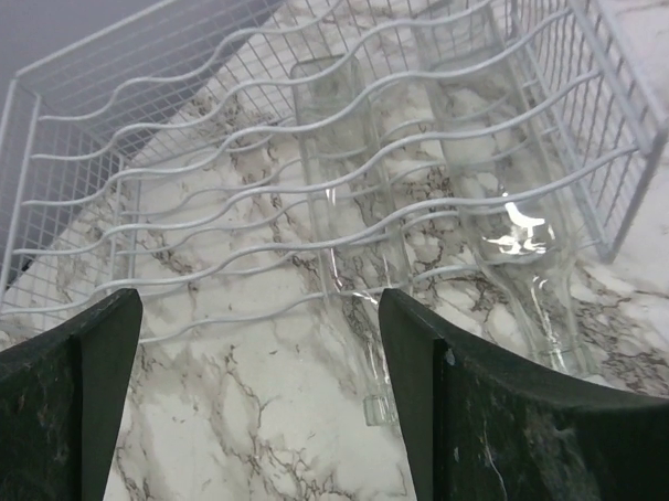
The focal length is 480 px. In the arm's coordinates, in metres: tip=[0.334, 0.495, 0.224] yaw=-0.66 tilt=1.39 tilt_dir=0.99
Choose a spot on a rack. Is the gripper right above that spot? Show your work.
Rack: at (173, 182)
Where the gripper would land: (391, 403)
Offset right in the picture ~ -0.186 m
Offset up in the picture ~ 0.220 m
Picture right, in the arm's axes = (cos(yaw), sin(yaw)) = (cos(-0.66), sin(-0.66)) = (0.790, -0.613)
Picture up, in the arm's axes = (-sin(yaw), cos(yaw)) = (0.613, 0.790)
Move = offset right * picture right + offset up * picture up = -0.186 * (0.790, -0.613) + 0.220 * (0.613, 0.790) = (-0.012, 0.288) m
Goal = tip + move = (0.334, 0.495) + (-0.012, 0.288) = (0.322, 0.783) m
Distance to move = sqrt((-0.012)**2 + 0.288**2) = 0.288 m
Lined up (within 0.02 m)? 0.288 >= 0.02, so no
